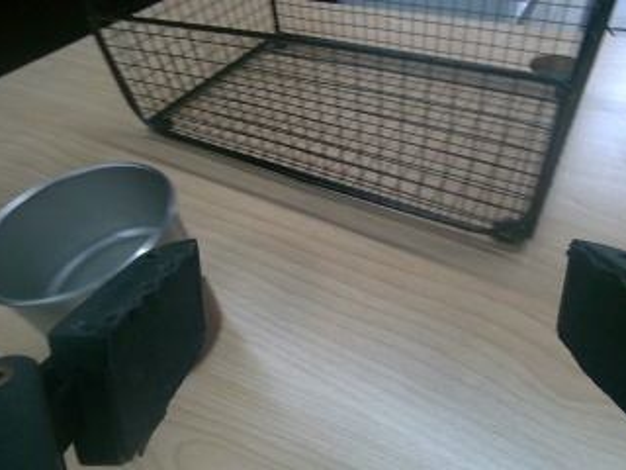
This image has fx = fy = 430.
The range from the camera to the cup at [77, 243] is 0.222 m.
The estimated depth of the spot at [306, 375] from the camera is 0.207 m.
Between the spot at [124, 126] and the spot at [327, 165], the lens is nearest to the spot at [327, 165].
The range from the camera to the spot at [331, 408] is 0.194 m.
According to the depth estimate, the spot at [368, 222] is 0.272 m from the camera.
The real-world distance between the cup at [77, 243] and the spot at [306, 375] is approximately 0.132 m.
